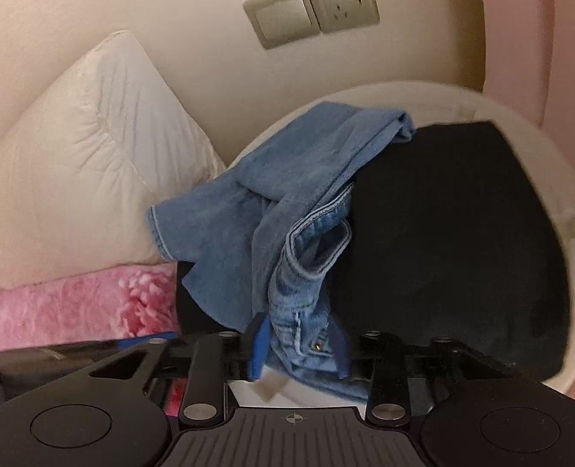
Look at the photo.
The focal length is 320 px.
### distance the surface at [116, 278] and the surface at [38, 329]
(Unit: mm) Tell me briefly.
It's about 267 mm.

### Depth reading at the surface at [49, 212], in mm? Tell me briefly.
Somewhere near 399 mm.

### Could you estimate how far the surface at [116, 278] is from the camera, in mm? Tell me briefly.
428 mm.

